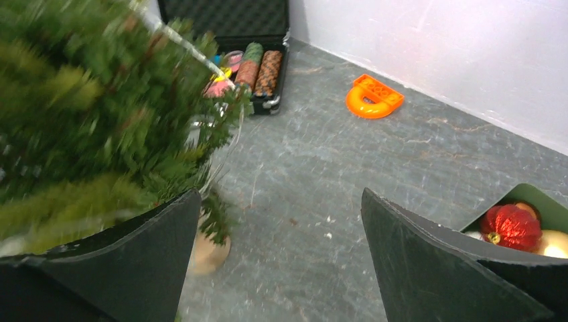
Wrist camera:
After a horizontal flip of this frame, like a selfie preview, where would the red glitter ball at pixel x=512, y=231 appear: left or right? Left.
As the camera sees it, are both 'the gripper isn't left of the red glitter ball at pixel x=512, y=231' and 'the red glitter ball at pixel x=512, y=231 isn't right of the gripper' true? No.
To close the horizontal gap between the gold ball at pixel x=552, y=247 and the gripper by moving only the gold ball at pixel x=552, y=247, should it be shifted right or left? Left.
